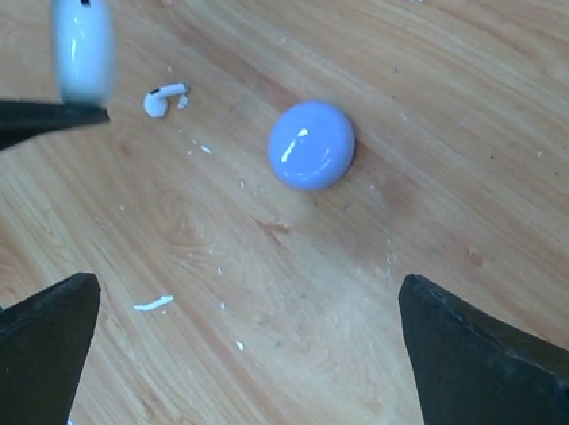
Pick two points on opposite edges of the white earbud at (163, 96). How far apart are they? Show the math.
True size: about 2.9 cm
Opposite edges: (147, 113), (176, 83)
Apparent size = sqrt((176 - 147)^2 + (113 - 83)^2) = 42 px
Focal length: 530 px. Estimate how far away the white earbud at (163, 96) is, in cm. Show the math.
Distance = focal length * true size / apparent size = 530 * 2.9 / 42 = 36.6 cm
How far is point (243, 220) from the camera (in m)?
0.319
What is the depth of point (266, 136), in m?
0.319
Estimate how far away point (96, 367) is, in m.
0.363
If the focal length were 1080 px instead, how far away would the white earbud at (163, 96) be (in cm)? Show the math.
Distance = focal length * true size / apparent size = 1080 * 2.9 / 42 = 74.6 cm
